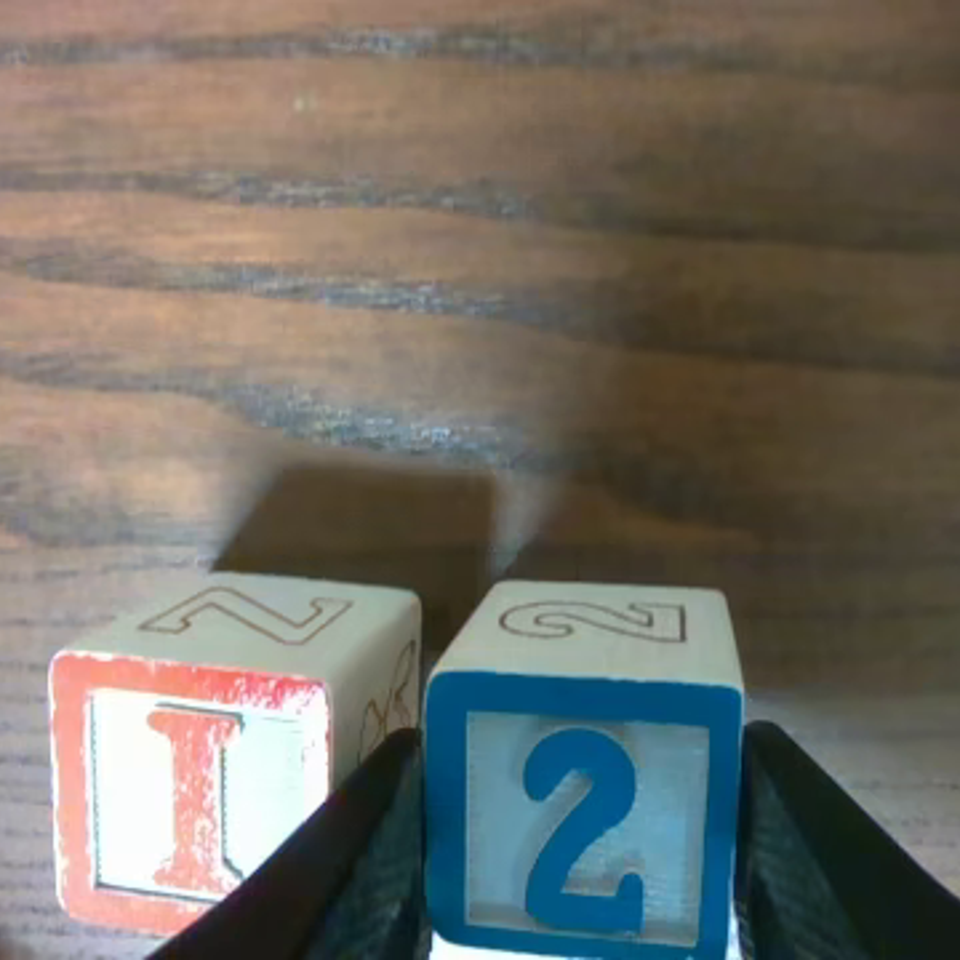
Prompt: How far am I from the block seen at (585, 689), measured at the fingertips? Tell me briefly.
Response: 0.021m in a straight line.

